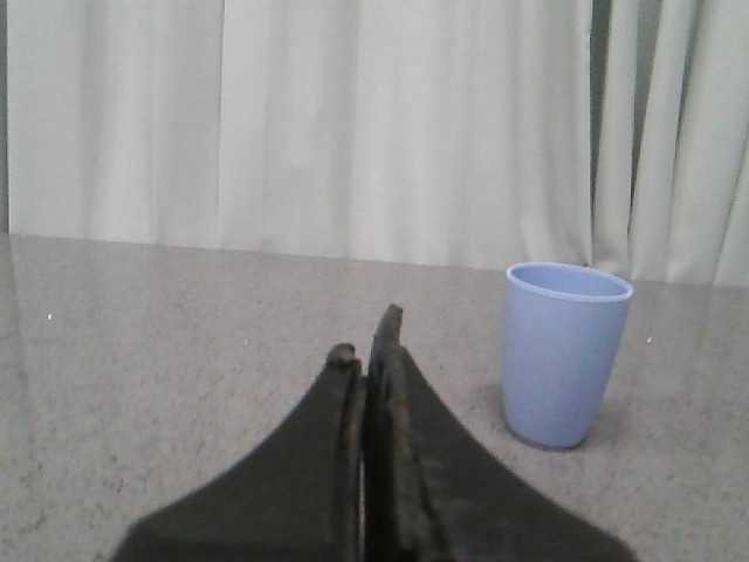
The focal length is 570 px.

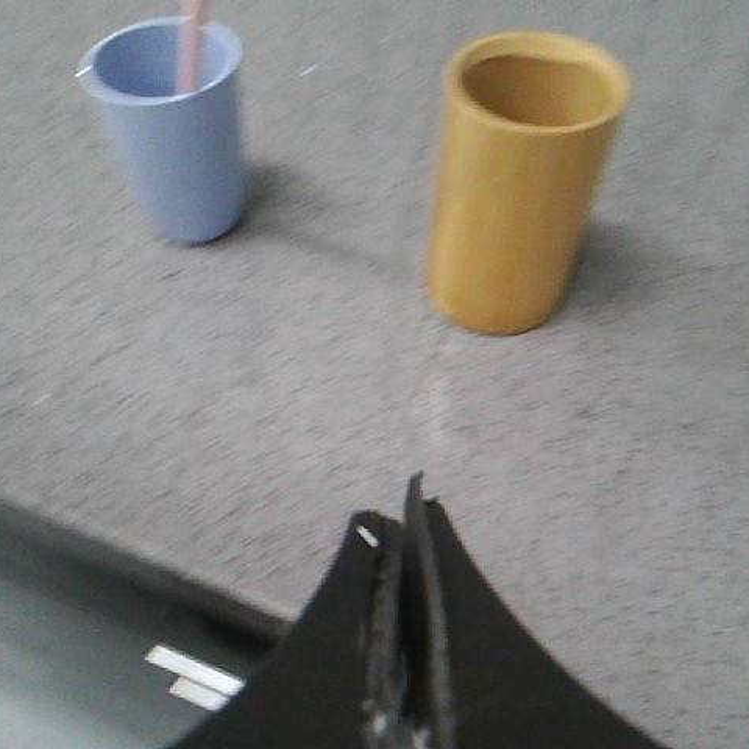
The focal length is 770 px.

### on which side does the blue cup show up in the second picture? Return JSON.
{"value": "left"}

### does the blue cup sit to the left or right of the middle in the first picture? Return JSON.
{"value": "right"}

